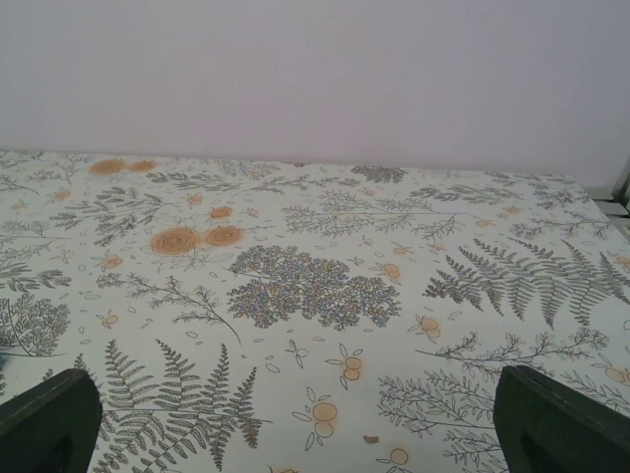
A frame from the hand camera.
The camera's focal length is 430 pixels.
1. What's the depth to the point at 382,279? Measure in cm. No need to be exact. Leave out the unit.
32
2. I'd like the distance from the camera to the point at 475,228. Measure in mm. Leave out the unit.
377
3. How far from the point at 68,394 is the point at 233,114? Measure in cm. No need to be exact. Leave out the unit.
41
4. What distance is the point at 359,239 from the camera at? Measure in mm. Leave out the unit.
361
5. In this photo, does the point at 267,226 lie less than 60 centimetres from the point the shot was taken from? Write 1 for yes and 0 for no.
1
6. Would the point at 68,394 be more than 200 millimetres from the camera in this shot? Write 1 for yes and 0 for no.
0
